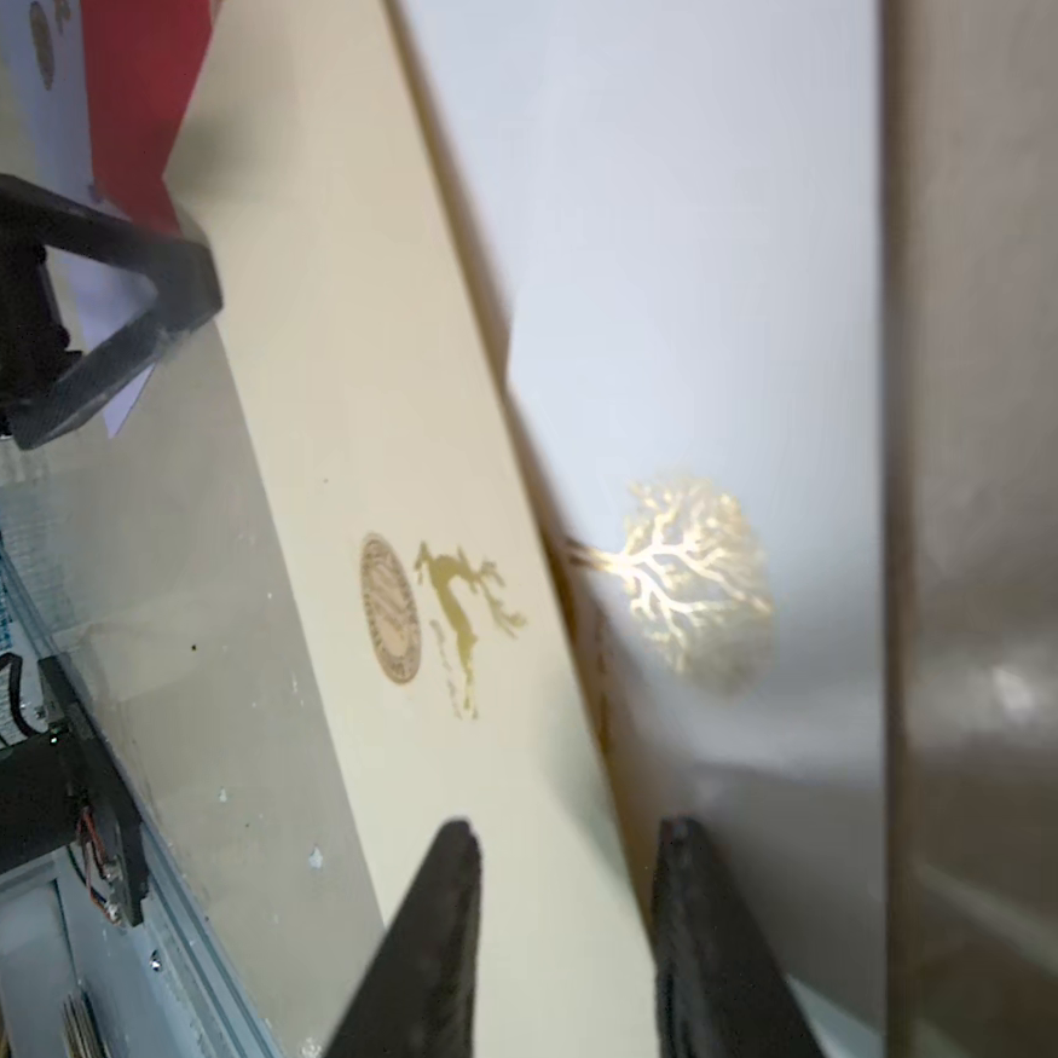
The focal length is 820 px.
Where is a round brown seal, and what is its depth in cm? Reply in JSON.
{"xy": [395, 631], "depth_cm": 15.2}
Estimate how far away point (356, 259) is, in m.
0.135
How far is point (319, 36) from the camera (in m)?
0.130
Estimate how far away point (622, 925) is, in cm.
11.5
